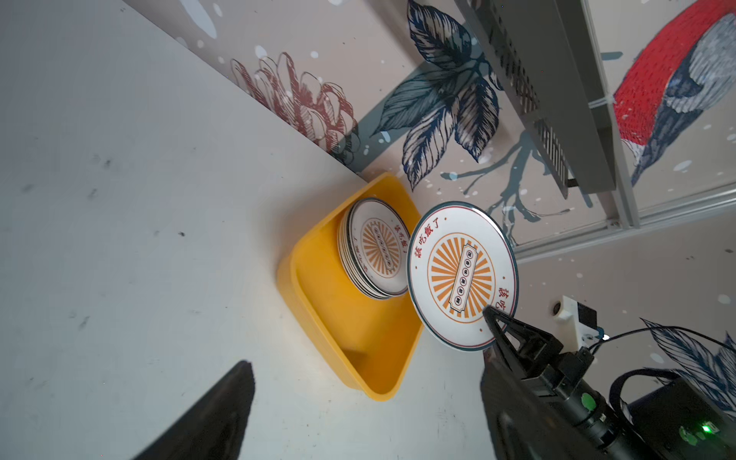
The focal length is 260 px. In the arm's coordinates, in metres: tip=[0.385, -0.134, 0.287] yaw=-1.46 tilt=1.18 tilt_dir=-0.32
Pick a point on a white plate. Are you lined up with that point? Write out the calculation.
White plate: at (464, 275)
Spot straight below the gripper: (168, 384)
Gap right in the image ≈ 0.262 m
Gap up in the image ≈ 0.121 m
Image right, in the arm's axes = (cos(yaw), sin(yaw)) = (cos(-1.46), sin(-1.46)) = (0.111, -0.994)
Image up, in the arm's axes = (-sin(yaw), cos(yaw)) = (0.994, 0.111)
Move = gap right × image right + gap up × image up = 0.262 × (0.111, -0.994) + 0.121 × (0.994, 0.111) = (0.149, -0.247) m
Goal = tip + move = (0.385, -0.134) + (0.149, -0.247) = (0.534, -0.381) m
Length of the move = √(0.149² + (-0.247)²) = 0.288 m
Lined up (within 0.02 m)? 0.288 ≥ 0.02, so no
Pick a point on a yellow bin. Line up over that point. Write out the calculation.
Yellow bin: at (364, 332)
Spot straight below the gripper: (168, 384)
Gap right in the image ≈ 0.266 m
Gap up in the image ≈ 0.075 m
Image right, in the arm's axes = (cos(yaw), sin(yaw)) = (cos(-1.46), sin(-1.46)) = (0.111, -0.994)
Image up, in the arm's axes = (-sin(yaw), cos(yaw)) = (0.994, 0.111)
Move = gap right × image right + gap up × image up = 0.266 × (0.111, -0.994) + 0.075 × (0.994, 0.111) = (0.104, -0.256) m
Goal = tip + move = (0.385, -0.134) + (0.104, -0.256) = (0.489, -0.390) m
Length of the move = √(0.104² + (-0.256)²) = 0.276 m
Lined up already (within 0.02 m)? 0.276 ≥ 0.02, so no
